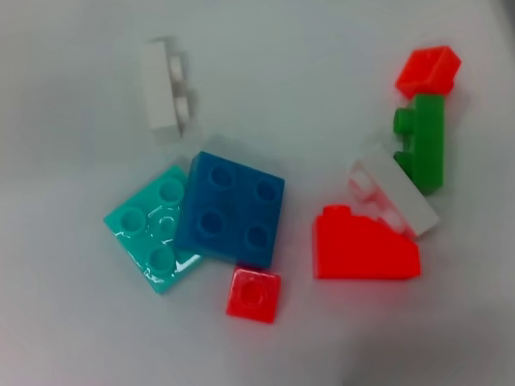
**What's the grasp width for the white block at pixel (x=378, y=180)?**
1.3 cm

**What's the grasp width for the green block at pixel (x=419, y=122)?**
1.3 cm

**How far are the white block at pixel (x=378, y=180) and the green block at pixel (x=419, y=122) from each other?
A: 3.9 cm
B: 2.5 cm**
B

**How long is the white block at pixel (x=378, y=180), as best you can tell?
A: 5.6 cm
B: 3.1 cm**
B

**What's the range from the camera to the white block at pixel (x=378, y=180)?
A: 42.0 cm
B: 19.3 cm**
B

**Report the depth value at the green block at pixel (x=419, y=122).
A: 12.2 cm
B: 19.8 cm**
B

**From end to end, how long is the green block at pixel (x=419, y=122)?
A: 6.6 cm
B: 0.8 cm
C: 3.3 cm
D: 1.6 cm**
C

